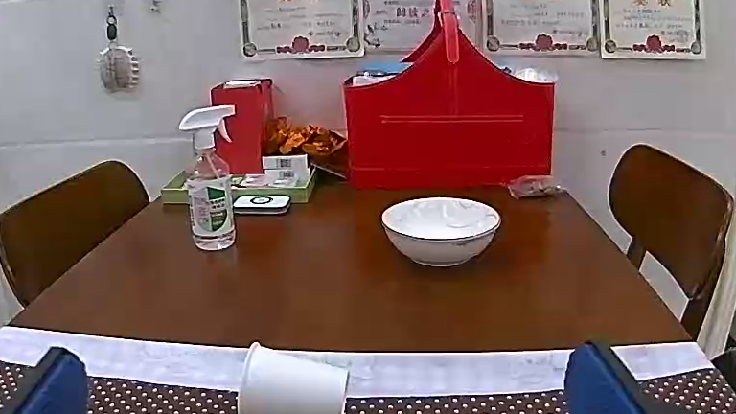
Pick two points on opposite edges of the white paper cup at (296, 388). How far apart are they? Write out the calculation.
Physical span ~ 8.9 cm
Opposite edges: (241, 381), (345, 395)
Span in pixels = sqrt((345 - 241)**2 + (395 - 381)**2) = 105 px
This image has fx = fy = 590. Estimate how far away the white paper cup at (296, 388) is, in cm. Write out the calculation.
Distance from the camera = focal length * physical span / span in pixels = 590 * 8.9 / 105 = 50.0 cm
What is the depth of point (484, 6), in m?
1.240
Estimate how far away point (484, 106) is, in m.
1.101
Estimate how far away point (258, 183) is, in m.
1.179
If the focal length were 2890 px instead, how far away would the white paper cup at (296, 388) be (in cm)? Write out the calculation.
Distance from the camera = focal length * physical span / span in pixels = 2890 * 8.9 / 105 = 245.0 cm
